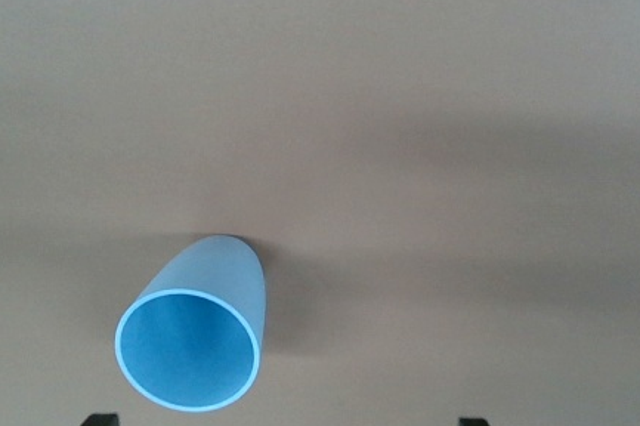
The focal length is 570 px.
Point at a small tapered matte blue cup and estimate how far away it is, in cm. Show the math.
Position in the image: (188, 339)
Edges: (190, 246), (190, 410)
Size in the image = 410 - 246 = 164 px
True size ≈ 9.8 cm
Depth = focal length × true size / size in the image = 570 × 9.8 / 164 = 34.1 cm
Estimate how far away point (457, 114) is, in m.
0.364
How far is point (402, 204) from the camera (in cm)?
38.7
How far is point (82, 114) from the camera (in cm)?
36.7
